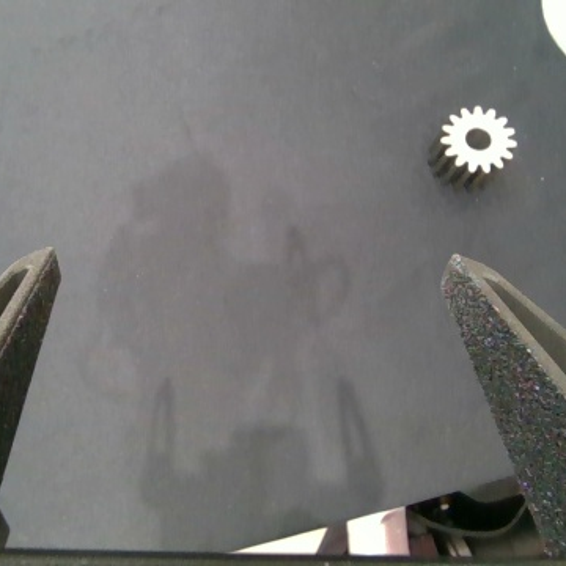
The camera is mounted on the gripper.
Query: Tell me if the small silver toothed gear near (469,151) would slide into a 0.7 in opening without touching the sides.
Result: nope
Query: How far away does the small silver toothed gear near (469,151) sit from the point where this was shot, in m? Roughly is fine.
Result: Somewhere near 0.29 m.
